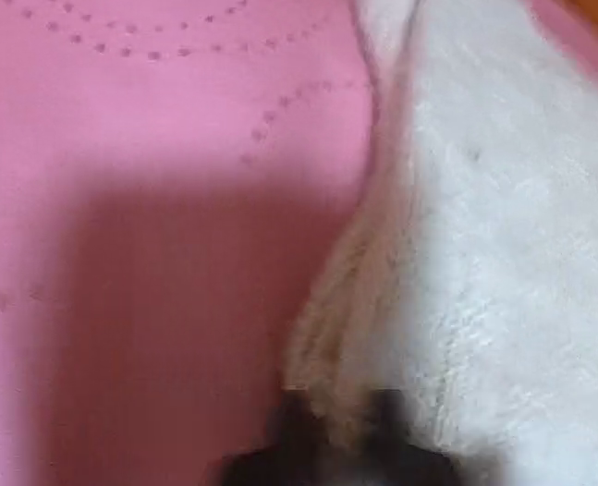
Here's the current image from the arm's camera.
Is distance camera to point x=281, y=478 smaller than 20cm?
yep

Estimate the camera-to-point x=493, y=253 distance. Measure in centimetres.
15.5

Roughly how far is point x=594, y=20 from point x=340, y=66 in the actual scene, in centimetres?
43.3

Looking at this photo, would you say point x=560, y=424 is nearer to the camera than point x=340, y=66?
yep

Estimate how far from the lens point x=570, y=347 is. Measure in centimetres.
15.2

